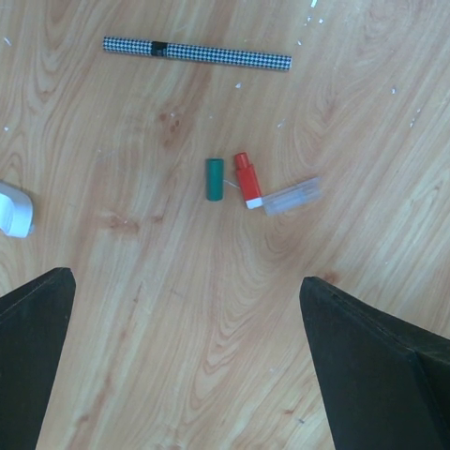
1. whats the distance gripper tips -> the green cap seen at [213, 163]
15.8cm
